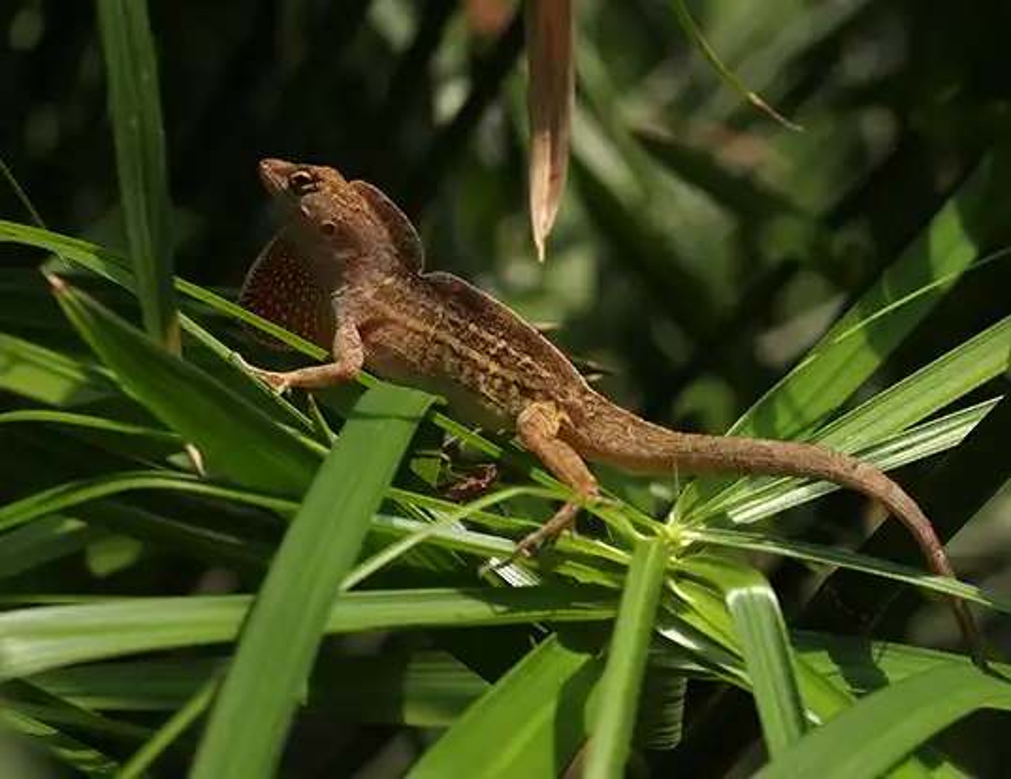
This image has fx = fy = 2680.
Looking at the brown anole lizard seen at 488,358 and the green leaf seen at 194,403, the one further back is the brown anole lizard.
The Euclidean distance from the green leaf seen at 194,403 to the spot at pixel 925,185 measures 30 centimetres.
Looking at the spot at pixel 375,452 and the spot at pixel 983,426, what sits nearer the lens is the spot at pixel 375,452.
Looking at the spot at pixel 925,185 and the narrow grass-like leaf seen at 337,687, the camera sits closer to the narrow grass-like leaf seen at 337,687.
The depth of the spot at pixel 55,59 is 61 centimetres.
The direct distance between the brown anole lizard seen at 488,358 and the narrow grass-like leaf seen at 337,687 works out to 10 centimetres.
